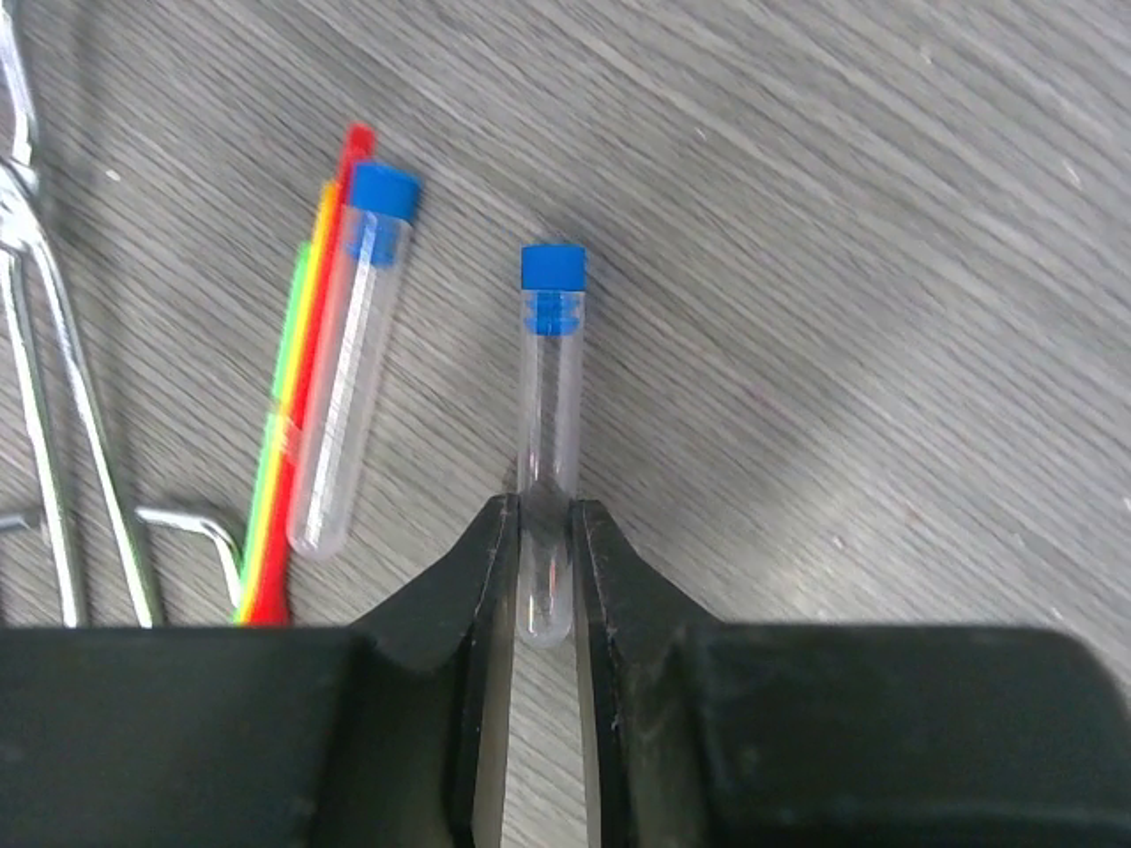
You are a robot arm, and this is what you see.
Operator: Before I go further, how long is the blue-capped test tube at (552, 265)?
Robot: ~8.6 cm
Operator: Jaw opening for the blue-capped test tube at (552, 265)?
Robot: ~1.2 cm
